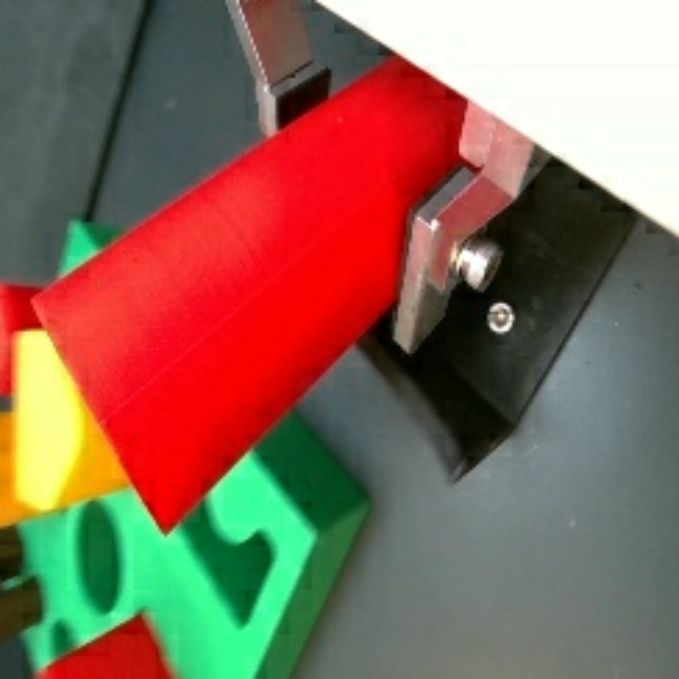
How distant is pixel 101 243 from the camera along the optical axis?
27.3 centimetres

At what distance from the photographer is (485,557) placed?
189mm

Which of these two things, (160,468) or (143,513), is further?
(143,513)

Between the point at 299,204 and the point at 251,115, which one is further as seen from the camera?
the point at 251,115

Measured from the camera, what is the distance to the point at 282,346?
0.110 meters

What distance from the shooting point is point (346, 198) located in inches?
4.63

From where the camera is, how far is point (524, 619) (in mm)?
180

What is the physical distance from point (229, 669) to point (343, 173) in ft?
0.587

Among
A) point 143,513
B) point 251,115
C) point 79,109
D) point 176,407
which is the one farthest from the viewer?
point 79,109

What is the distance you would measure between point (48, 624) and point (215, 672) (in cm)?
17.0

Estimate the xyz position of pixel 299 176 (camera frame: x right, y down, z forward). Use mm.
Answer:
(-11, -33, 116)

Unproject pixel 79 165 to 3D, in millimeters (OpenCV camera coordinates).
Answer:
(-207, -104, 339)

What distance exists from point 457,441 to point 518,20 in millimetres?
87

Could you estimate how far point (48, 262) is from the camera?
36.0cm

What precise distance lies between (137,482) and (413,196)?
0.306 feet

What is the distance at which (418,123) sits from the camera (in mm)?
134

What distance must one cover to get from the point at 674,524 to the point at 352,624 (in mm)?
144

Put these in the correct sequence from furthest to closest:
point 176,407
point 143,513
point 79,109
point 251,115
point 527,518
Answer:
point 79,109, point 251,115, point 143,513, point 527,518, point 176,407

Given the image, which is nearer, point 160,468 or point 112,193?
point 160,468

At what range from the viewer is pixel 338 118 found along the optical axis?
129 millimetres

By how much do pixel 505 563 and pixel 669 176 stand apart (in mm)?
155

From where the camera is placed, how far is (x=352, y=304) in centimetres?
12.3

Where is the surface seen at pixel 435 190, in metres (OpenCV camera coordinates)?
(0.026, -0.030, 0.120)
